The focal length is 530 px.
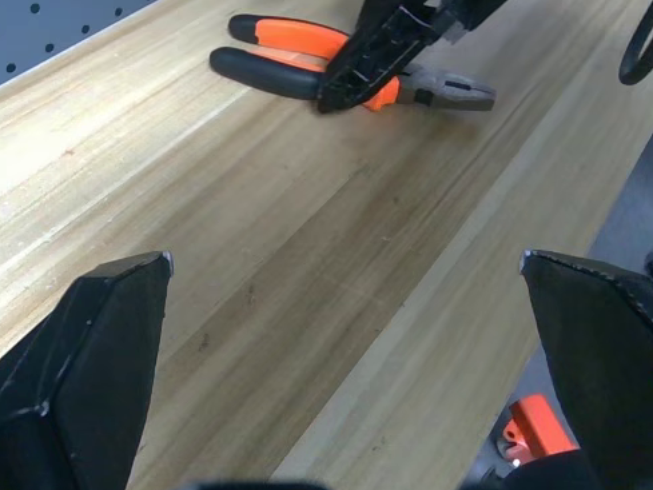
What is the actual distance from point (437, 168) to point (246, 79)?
0.397ft

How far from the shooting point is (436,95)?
0.297m

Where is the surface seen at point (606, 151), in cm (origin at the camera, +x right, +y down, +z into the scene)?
(17.0, -5.7, 32.0)

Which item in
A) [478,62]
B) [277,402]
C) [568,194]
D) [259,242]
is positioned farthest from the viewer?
[478,62]

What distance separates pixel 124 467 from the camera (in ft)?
0.256

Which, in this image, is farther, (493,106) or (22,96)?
(493,106)

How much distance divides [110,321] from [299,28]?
27.3 cm

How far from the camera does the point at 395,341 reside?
0.770 ft

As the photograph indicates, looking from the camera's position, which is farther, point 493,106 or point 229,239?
point 493,106

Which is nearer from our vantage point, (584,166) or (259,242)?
(259,242)

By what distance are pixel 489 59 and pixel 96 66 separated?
0.252 meters

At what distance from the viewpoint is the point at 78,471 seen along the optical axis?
0.065 meters

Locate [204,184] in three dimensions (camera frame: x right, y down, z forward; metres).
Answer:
(-0.061, -0.030, 0.261)

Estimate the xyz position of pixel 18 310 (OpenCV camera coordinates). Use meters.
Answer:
(-0.126, 0.027, 0.210)

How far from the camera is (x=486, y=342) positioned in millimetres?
242

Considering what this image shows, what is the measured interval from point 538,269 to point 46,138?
0.248 m

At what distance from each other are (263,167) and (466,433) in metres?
0.158

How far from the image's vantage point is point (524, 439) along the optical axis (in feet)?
2.742

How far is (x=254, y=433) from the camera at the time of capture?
20.5 centimetres

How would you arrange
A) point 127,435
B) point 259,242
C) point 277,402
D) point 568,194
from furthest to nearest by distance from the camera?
1. point 568,194
2. point 259,242
3. point 277,402
4. point 127,435

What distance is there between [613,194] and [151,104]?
26.4 cm

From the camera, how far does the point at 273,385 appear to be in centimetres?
21.6

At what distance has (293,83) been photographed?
296 millimetres
